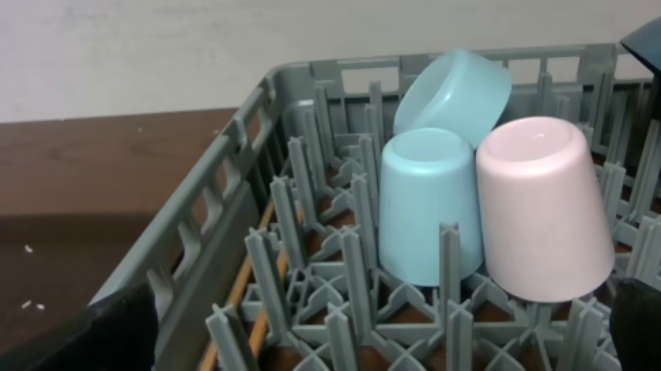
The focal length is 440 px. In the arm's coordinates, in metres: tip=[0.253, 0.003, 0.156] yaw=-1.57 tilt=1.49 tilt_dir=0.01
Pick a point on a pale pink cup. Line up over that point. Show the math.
Pale pink cup: pixel (541, 207)
Going straight down, the gripper lands: below the image
Gap right in the image ≈ 0.070 m
Gap up in the image ≈ 0.113 m
Image right, in the arm's axes = (cos(yaw), sin(yaw)) = (cos(-1.57), sin(-1.57)) = (0.001, -1.000)
Image up, in the arm's axes = (-sin(yaw), cos(yaw)) = (1.000, 0.001)
Move = gap right × image right + gap up × image up = 0.070 × (0.001, -1.000) + 0.113 × (1.000, 0.001) = (0.113, -0.070) m
Goal = tip + move = (0.253, 0.003) + (0.113, -0.070) = (0.366, -0.067) m
Length of the move = √(0.113² + (-0.070)²) = 0.133 m
Lined up already (within 0.02 m)? 0.133 ≥ 0.02, so no
